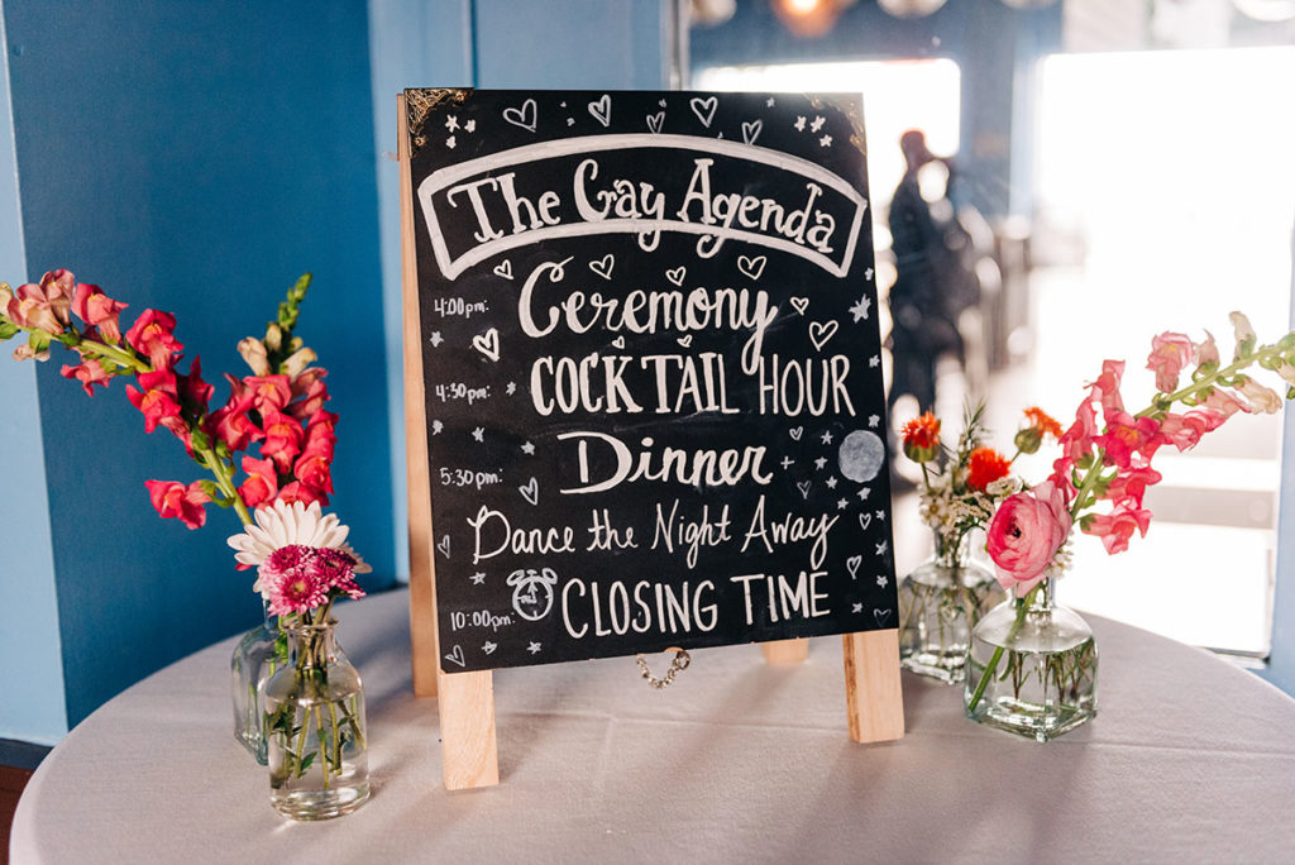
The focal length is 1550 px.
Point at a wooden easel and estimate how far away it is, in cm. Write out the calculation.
Location: (479, 686)
Edge pixels: (407, 457), (899, 737)
Span in the image = √((899 − 407)² + (737 − 457)²) = 566 px
Real span ≈ 39.0 cm
Depth = focal length × real span / span in the image = 1550 × 39.0 / 566 = 106.8 cm
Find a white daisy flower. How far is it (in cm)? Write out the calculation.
Location: (291, 533)
Edge pixels: (225, 541), (349, 533)
Span in the image = √((349 − 225)² + (541 − 533)²) = 124 px
Real span ≈ 7.9 cm
Depth = focal length × real span / span in the image = 1550 × 7.9 / 124 = 98.8 cm
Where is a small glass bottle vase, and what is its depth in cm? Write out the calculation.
Location: (316, 729)
Edge pixels: (311, 626), (319, 817)
Span in the image = √((319 − 311)² + (817 − 626)²) = 191 px
Real span ≈ 12.1 cm
Depth = focal length × real span / span in the image = 1550 × 12.1 / 191 = 98.2 cm
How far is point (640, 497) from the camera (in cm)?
105.6
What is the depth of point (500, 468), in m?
1.031
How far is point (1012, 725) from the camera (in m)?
1.066
